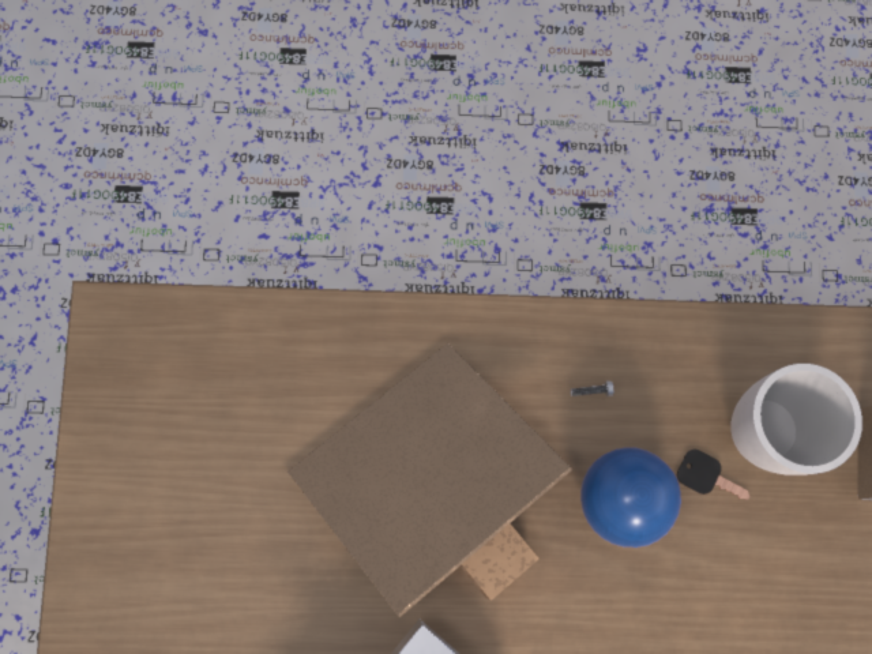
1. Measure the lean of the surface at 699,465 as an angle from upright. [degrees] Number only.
89
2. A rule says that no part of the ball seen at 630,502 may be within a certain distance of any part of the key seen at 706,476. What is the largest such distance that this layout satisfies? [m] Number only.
0.02
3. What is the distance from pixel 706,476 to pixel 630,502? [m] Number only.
0.10
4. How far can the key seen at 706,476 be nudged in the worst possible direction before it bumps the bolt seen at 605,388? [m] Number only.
0.07
